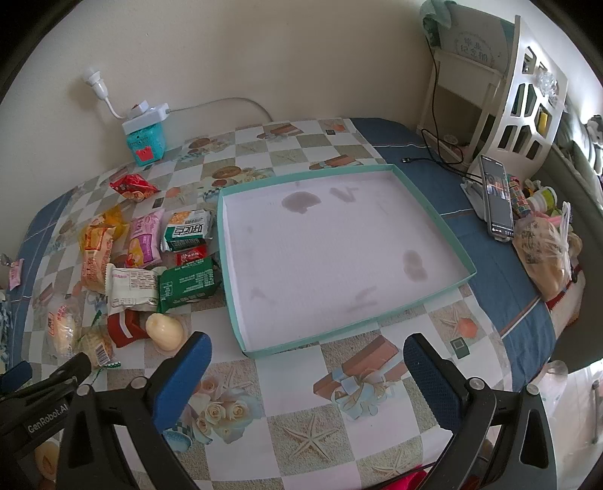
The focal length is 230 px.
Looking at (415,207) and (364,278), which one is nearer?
(364,278)

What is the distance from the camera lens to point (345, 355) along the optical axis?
21.3cm

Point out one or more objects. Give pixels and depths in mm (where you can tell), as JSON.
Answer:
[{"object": "stand", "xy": [474, 199], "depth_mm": 358}, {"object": "white shelf", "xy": [516, 102]}, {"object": "empty teal-rimmed tray", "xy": [467, 260], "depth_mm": 248}, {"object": "bag", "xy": [545, 256]}]

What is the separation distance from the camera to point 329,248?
28.2 cm

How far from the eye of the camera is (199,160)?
40.0cm

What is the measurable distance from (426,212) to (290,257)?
215mm

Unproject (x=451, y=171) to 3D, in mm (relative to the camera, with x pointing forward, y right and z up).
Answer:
(412, 326, 209)

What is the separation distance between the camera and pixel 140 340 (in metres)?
0.208

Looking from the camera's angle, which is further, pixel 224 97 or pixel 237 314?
pixel 224 97

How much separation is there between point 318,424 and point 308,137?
0.502 metres

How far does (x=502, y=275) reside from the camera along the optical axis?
270 millimetres

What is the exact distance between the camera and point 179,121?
415 millimetres

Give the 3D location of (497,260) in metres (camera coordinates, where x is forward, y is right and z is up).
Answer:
(0.286, 0.316, 0.009)

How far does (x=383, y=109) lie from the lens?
0.523 m

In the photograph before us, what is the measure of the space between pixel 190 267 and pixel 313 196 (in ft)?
0.660

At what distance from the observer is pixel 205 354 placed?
9.4cm

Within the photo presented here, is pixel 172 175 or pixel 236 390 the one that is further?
pixel 172 175

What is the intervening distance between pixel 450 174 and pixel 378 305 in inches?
15.00
